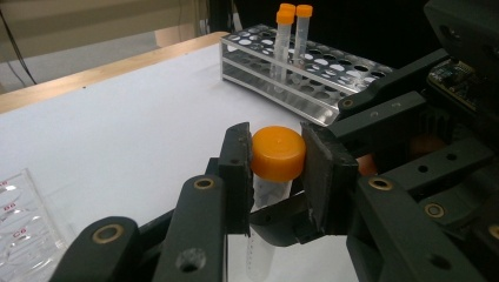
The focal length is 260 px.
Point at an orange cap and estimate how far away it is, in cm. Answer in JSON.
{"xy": [278, 142], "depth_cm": 9.7}
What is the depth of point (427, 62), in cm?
13.2
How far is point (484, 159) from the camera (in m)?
0.095
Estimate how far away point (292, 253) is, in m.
0.217
